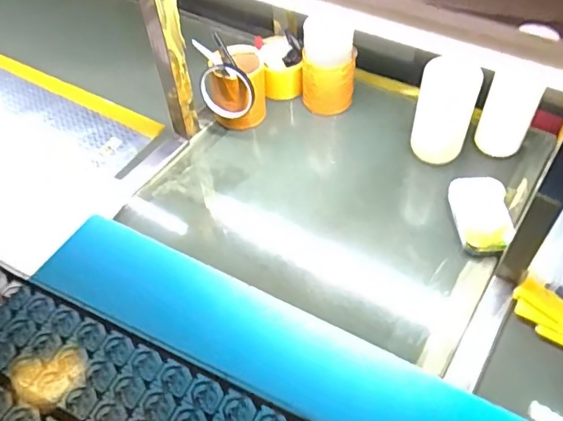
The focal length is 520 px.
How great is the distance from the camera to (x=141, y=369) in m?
0.560

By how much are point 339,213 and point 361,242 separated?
0.054 meters

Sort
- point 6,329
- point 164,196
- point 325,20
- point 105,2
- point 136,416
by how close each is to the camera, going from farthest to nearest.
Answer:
point 105,2 > point 325,20 > point 164,196 > point 6,329 > point 136,416

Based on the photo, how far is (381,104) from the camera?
2.745 ft

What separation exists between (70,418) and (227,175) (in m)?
0.366

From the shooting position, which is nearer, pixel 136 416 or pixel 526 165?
pixel 136 416

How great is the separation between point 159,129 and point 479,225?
1.559 feet

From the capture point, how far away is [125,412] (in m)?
0.532

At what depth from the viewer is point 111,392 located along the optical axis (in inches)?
21.38

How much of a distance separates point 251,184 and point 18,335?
1.142 feet

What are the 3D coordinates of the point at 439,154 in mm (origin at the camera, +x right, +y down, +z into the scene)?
(224, -80, 733)

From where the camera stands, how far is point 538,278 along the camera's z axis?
0.617 m

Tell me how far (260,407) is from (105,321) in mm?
206

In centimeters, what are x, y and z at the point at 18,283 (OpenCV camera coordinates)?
(-31.7, 8.8, 62.1)

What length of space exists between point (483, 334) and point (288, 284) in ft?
0.769

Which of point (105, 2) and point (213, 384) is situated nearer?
point (213, 384)

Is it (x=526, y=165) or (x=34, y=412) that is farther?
(x=526, y=165)

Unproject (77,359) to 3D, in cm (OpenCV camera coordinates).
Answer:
(-22.3, 16.3, 56.7)

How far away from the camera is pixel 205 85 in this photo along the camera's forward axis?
2.392 feet

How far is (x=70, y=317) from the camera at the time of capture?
59.3cm

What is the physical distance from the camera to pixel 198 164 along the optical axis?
2.463 ft

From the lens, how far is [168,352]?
568 millimetres

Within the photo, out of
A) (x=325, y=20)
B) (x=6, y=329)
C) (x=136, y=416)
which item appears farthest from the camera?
(x=325, y=20)
